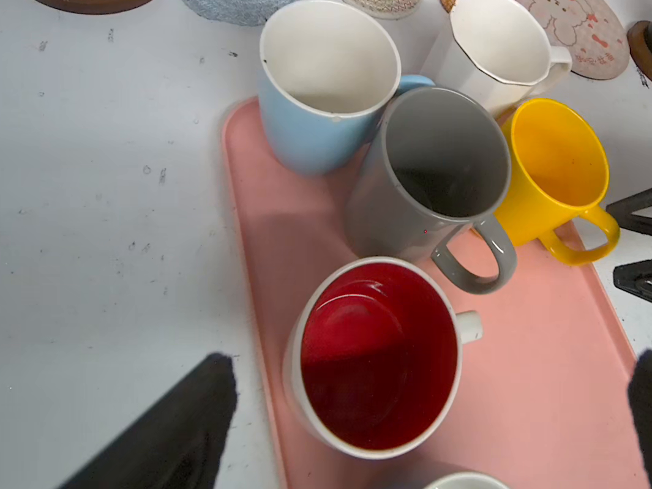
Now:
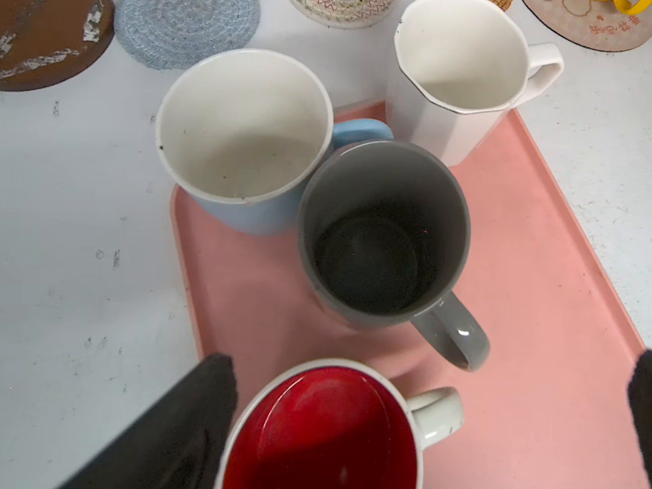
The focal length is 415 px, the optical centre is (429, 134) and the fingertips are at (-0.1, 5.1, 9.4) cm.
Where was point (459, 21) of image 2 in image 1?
[500, 12]
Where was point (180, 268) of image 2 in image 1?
[225, 192]
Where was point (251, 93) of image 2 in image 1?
[323, 41]
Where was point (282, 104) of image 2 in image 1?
[342, 58]
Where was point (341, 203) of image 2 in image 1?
[404, 140]
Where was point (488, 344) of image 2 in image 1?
[515, 266]
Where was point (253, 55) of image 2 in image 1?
[334, 6]
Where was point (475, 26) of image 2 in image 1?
[512, 18]
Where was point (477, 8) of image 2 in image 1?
[513, 7]
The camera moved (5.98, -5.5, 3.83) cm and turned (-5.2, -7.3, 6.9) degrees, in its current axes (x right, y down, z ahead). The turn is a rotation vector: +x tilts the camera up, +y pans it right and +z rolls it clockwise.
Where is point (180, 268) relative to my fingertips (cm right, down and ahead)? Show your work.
In image 1: (225, 192)
Lens distortion: small
Corrected for the turn = (225, 192) rotated by (5.2, 7.3, -6.9) degrees = (294, 172)
Disparity in x = 294 − 180 = 114 px
Pixels from centre = 294 − 429 = -135 px
Depth = (focal length × move right − pixels from centre × move ahead) ÷ disparity = (415 × 5.98 − (-135) × 3.83) ÷ 114 = (2481.7 − (-517.05)) ÷ 114 = 2998.75 ÷ 114 = 26.3 cm
Right of the camera ≈ -15.8 cm
Down from the camera ≈ 8.0 cm
From the fingertips = (right, down, depth) − fingertips = (-15.8, 8.0, 26.3) − (-0.1, 5.1, 9.4) = (-15.7, 2.9, 16.9) cm
Between the fingers? no
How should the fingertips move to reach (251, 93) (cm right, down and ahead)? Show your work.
In image 1: (323, 41)
Lens distortion: small
Corrected for the turn = (323, 41) rotated by (5.2, 7.3, -6.9) degrees = (363, 14)
Disparity in x = 363 − 251 = 112 px
Pixels from centre = 363 − 429 = -66 px
Depth = (focal length × move right − pixels from centre × move ahead) ÷ disparity = (415 × 5.98 − (-66) × 3.83) ÷ 112 = (2481.7 − (-252.78)) ÷ 112 = 2734.48 ÷ 112 = 24.4 cm
Right of the camera ≈ -10.5 cm
Down from the camera ≈ -2.2 cm
From the fingertips = (right, down, depth) − fingertips = (-10.5, -2.2, 24.4) − (-0.1, 5.1, 9.4) = (-10.4, -7.3, 15.0) cm
Between the fingers? no
